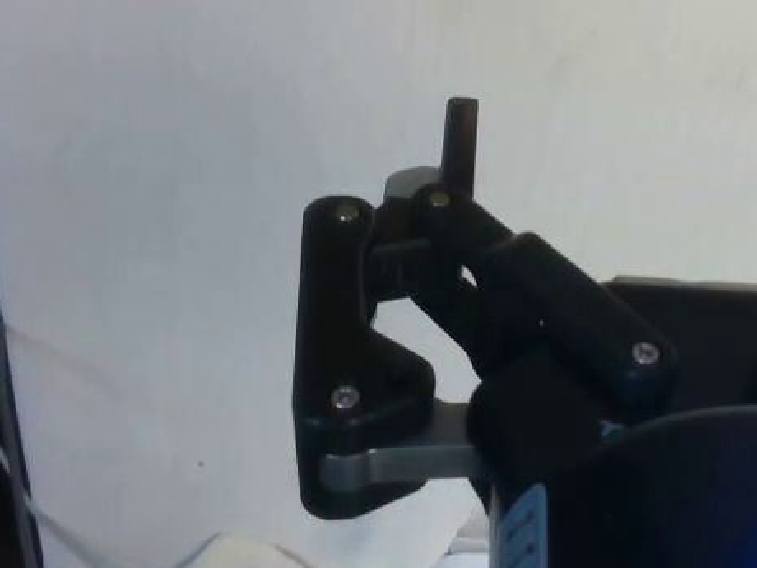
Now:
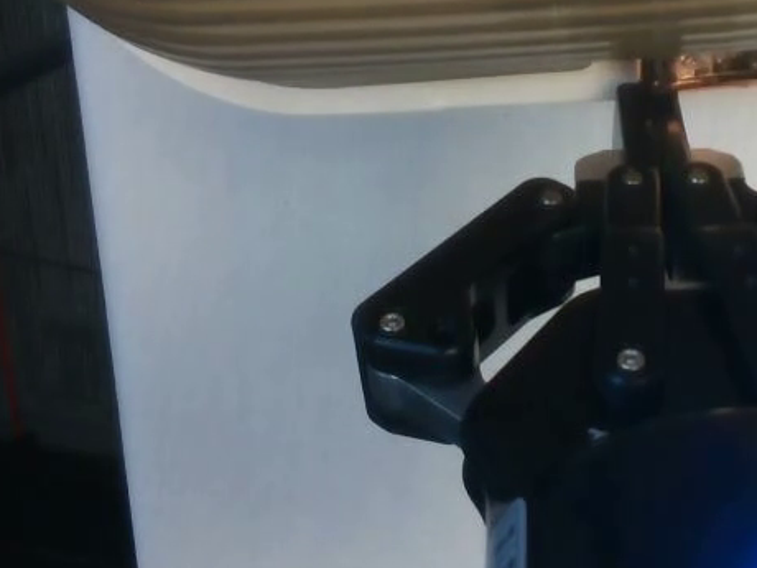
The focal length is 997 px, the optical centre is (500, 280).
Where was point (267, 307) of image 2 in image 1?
out of view
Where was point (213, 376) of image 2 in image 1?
[48, 7]
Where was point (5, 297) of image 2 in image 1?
out of view
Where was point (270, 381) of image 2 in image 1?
[108, 13]
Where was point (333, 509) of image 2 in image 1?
[177, 147]
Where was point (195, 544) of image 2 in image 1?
[40, 183]
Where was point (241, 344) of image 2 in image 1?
out of view
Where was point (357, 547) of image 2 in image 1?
[203, 185]
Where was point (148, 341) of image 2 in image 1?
out of view
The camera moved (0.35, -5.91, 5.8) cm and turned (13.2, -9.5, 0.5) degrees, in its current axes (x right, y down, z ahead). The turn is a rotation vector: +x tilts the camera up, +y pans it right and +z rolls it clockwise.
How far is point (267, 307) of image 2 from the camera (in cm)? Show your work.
Same point in image 1: out of view, so can't triangulate
Depth ≈ 46.8 cm
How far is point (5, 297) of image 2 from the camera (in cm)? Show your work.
Same point in image 1: out of view, so can't triangulate
Depth ≈ 145.9 cm
